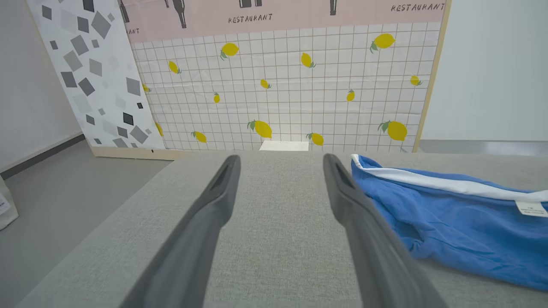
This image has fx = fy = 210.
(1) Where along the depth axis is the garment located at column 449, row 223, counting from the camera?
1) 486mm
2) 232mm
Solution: 2
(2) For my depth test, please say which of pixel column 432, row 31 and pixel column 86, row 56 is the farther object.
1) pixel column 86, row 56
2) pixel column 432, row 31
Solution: 1
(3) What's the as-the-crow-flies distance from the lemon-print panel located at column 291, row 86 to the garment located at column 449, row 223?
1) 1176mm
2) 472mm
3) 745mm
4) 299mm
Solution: 3
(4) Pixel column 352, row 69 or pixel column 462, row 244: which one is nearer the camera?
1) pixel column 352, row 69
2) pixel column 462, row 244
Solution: 2
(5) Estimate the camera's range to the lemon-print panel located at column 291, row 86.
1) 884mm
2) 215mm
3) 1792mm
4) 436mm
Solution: 1
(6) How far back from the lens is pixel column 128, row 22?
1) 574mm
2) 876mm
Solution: 2
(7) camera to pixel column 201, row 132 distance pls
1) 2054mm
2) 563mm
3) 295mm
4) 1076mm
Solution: 4
